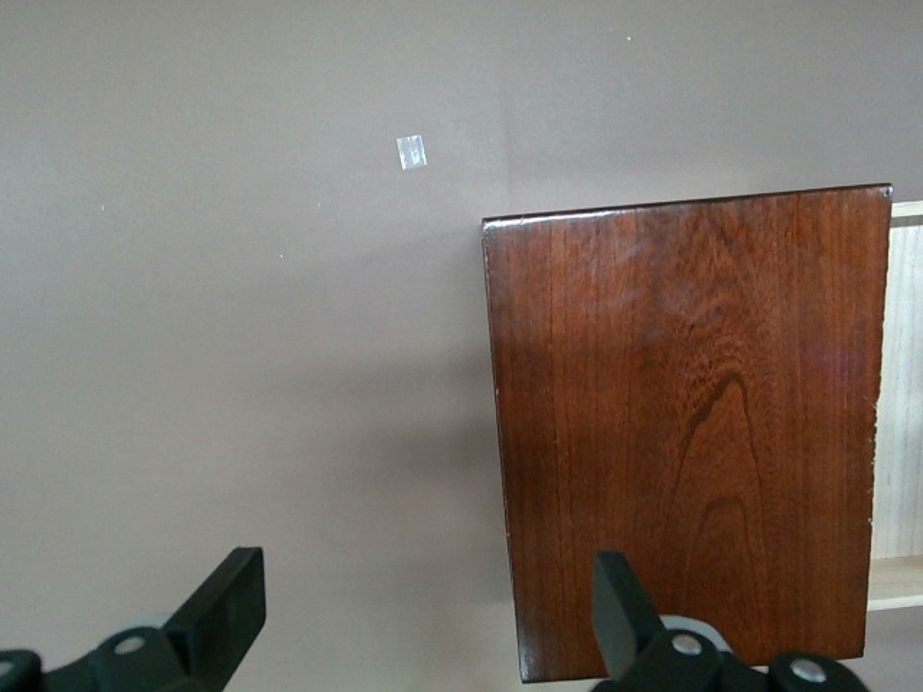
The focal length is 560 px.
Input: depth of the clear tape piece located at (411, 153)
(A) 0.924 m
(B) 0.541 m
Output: B
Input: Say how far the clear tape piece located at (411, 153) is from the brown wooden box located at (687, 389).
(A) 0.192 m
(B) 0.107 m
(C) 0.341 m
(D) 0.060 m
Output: C
